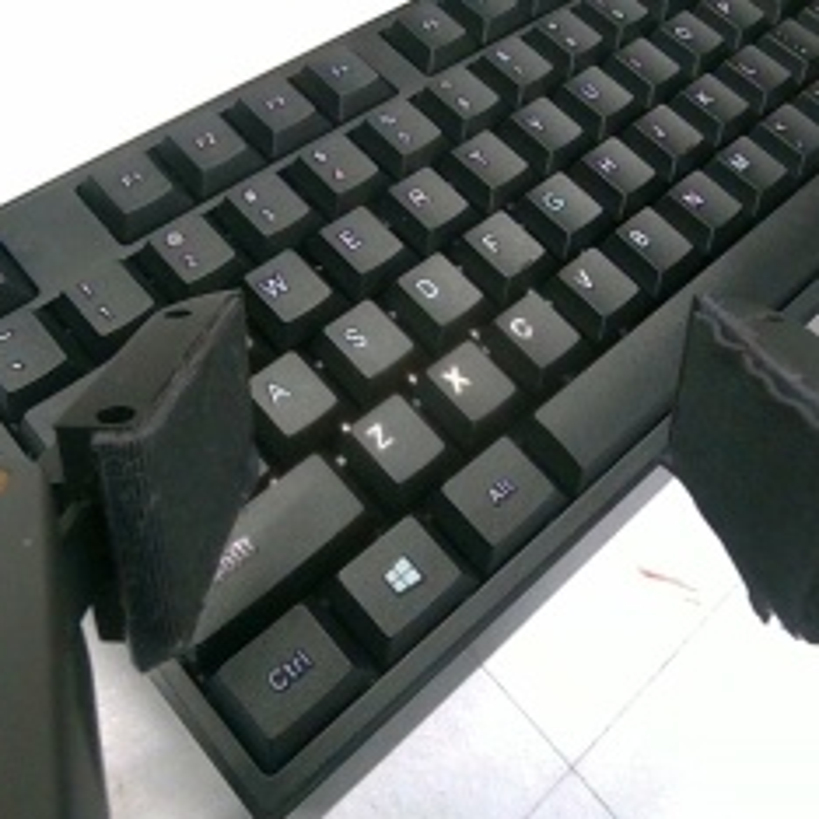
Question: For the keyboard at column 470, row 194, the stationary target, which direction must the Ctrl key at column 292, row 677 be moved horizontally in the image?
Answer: right

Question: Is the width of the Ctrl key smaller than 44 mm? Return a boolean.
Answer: true

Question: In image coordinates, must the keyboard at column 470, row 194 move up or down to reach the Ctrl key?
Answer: down

